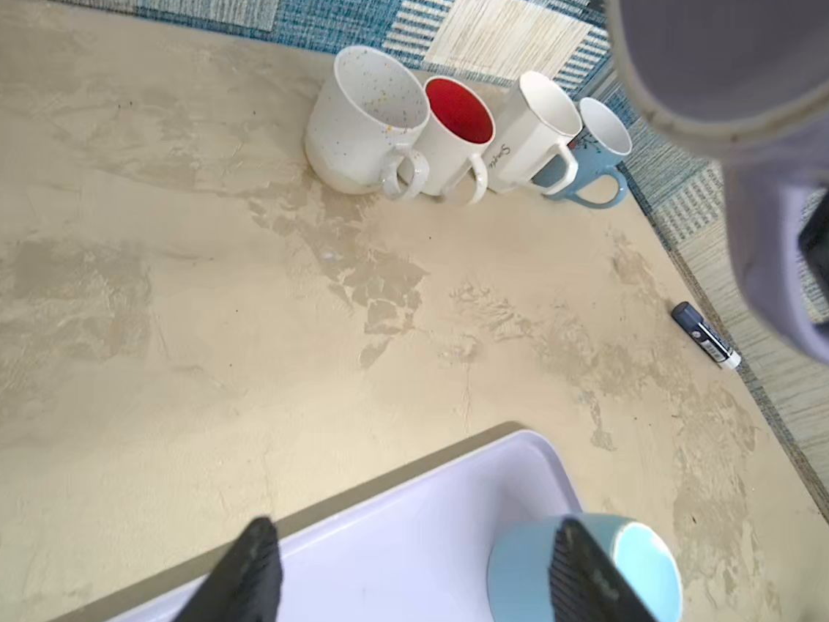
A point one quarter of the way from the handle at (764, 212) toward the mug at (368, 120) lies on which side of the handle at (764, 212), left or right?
left

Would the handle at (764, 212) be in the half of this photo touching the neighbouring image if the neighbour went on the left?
no

